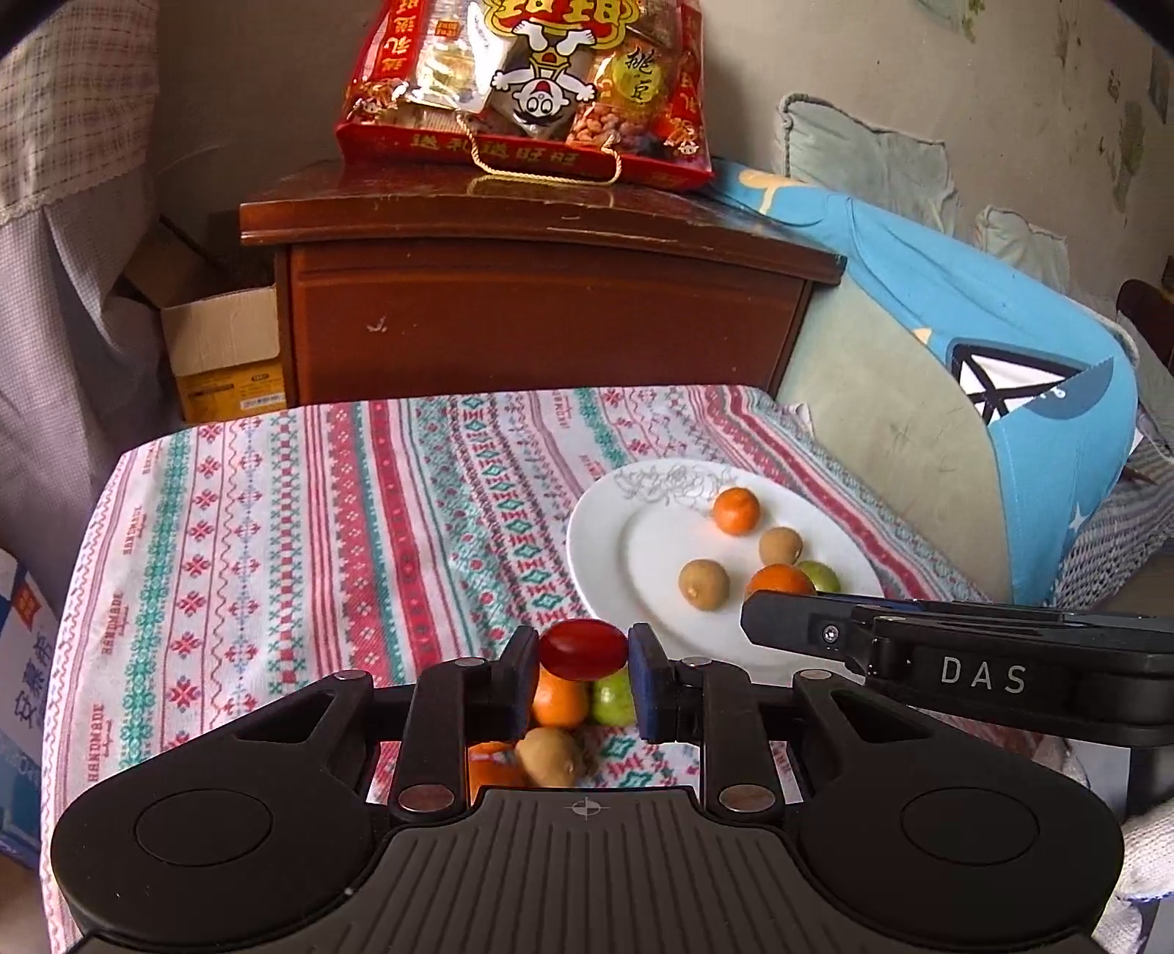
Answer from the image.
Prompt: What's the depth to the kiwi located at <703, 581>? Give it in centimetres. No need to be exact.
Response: Around 29 cm.

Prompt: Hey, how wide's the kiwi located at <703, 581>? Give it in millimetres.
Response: About 28 mm.

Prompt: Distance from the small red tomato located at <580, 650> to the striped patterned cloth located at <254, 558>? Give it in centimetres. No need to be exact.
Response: Just about 22 cm.

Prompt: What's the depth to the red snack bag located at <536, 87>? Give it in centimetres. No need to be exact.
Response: That's 42 cm.

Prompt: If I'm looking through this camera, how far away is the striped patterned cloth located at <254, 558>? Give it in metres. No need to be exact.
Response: Maybe 0.27 m.

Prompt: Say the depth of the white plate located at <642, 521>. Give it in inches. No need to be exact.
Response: Roughly 13 in.

